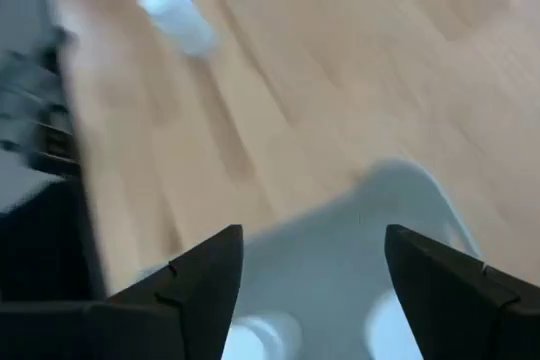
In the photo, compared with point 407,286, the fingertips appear higher.
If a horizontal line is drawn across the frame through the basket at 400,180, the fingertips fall below it.
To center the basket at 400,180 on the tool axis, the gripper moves 0.075 m right and 0.026 m down.
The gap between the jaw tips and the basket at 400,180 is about 0.145 m.
